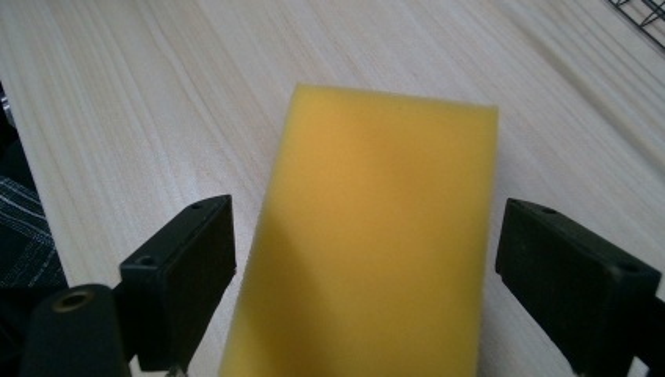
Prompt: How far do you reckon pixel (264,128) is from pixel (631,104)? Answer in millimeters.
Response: roughly 150 mm

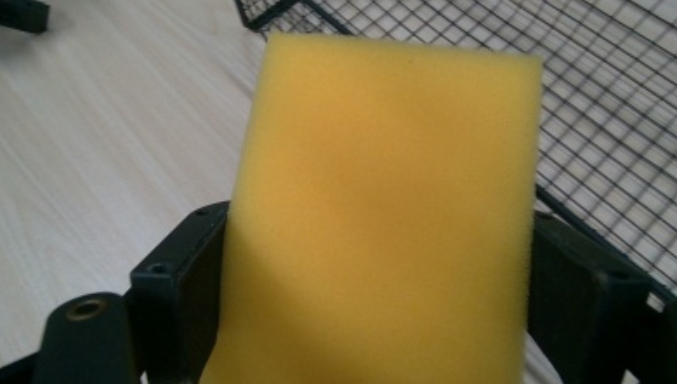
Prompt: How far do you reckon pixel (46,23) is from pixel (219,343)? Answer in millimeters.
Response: roughly 307 mm

